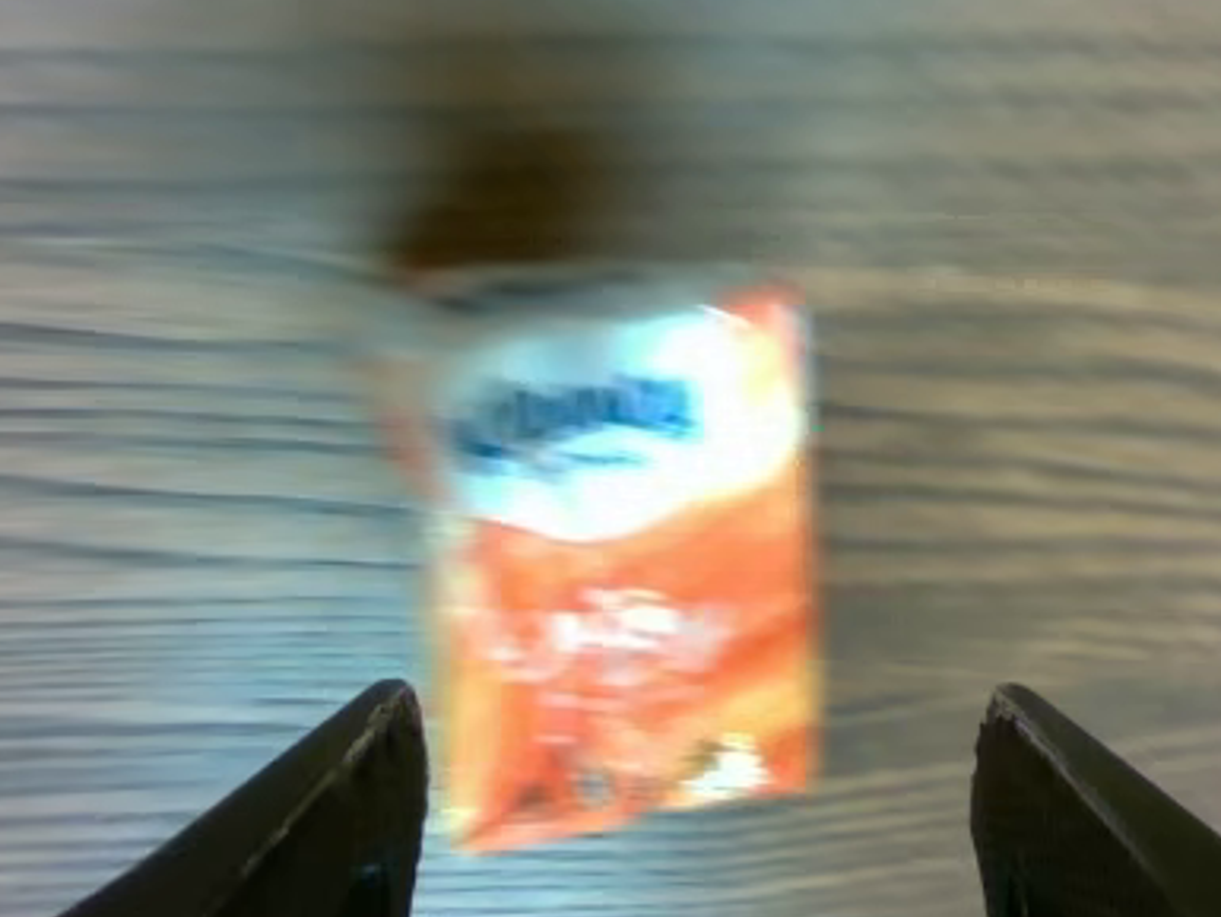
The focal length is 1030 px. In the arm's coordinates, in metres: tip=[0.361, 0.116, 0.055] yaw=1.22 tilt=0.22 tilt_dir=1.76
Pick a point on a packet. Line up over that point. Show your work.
Packet: at (594, 388)
Going straight down, the gripper lands at: (644, 562)
Error right in the image ≈ -0.005 m
Error up in the image ≈ 0.022 m
Image right, in the arm's axes = (cos(yaw), sin(yaw)) = (cos(1.22), sin(1.22)) = (0.344, 0.939)
Image up, in the arm's axes = (-sin(yaw), cos(yaw)) = (-0.939, 0.344)
Move = error right · image right + error up · image up = -0.005 · (0.344, 0.939) + 0.022 · (-0.939, 0.344) = (-0.022, 0.003) m
New position = tip + move = (0.361, 0.116) + (-0.022, 0.003) = (0.339, 0.119) m
Distance to move = √((-0.022)² + 0.003²) = 0.022 m
Lined up before the move (within 0.02 m)? 0.022 ≥ 0.02, so no
